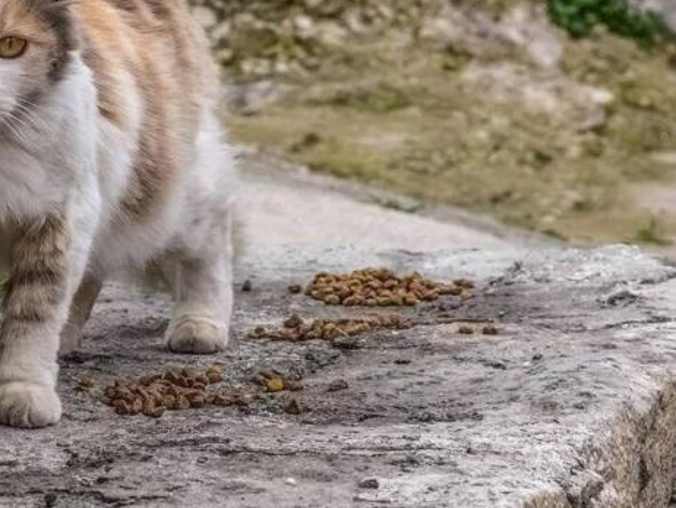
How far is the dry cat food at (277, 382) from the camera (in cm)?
437.9
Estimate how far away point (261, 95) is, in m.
10.664
